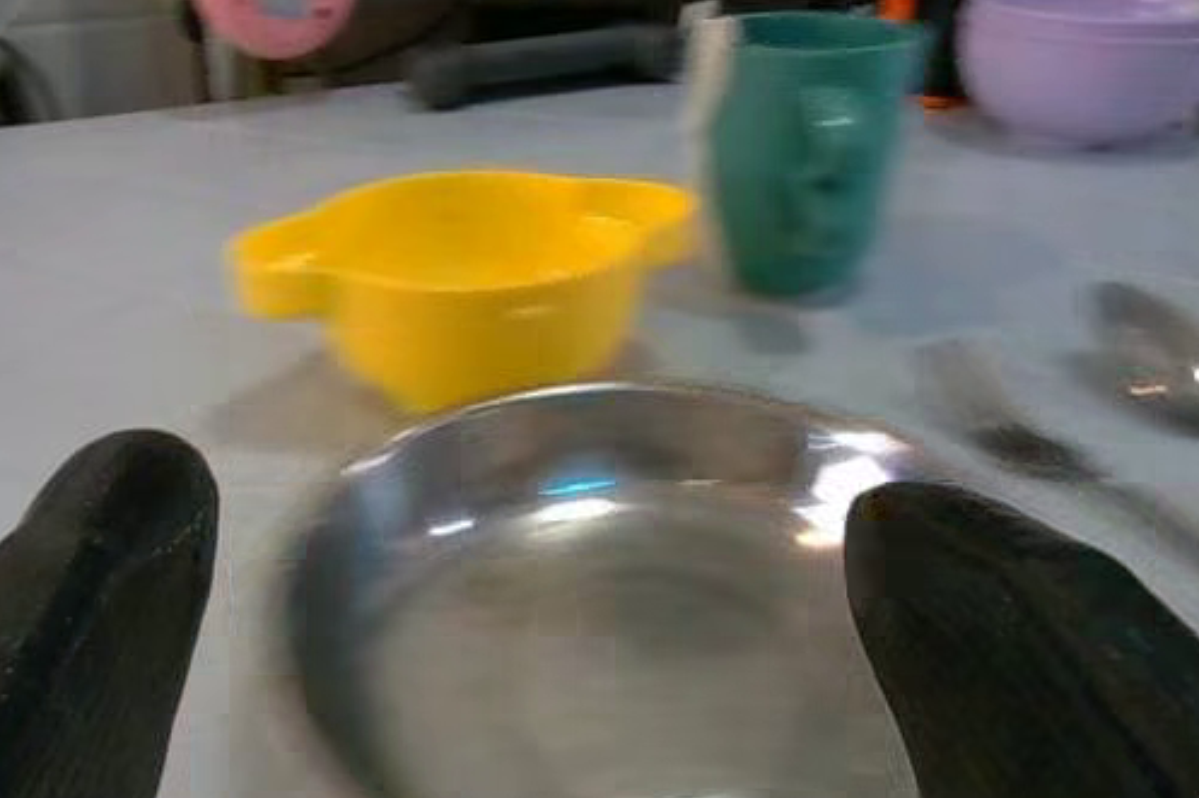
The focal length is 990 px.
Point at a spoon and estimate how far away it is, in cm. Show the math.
Location: (1171, 365)
Opposite edges: (1141, 406), (1187, 314)
Apparent size = √((1187 - 1141)² + (406 - 314)²) = 103 px
Real size ≈ 3.2 cm
Depth = focal length × real size / apparent size = 990 × 3.2 / 103 = 30.8 cm
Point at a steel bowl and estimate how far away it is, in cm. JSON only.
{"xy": [575, 695], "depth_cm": 21.3}
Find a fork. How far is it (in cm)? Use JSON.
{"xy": [956, 382], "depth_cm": 32.3}
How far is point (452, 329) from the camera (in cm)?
26.2
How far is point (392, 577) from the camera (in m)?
0.234
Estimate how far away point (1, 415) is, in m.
0.334
